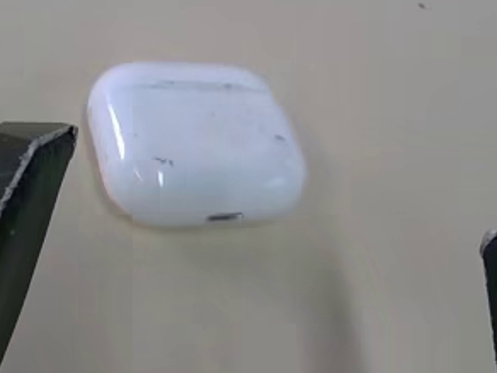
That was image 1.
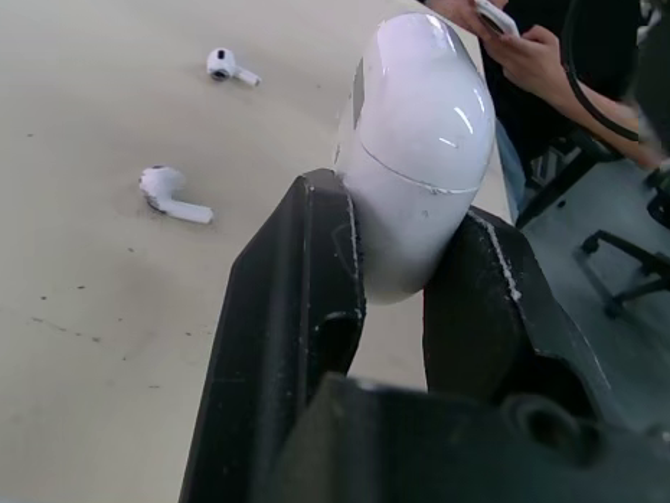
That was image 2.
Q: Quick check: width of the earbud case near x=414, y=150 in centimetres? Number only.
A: 2.1
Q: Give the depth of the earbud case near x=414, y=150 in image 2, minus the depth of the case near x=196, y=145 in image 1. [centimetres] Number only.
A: -7.7
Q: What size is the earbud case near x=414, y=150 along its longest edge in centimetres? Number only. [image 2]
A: 4.4
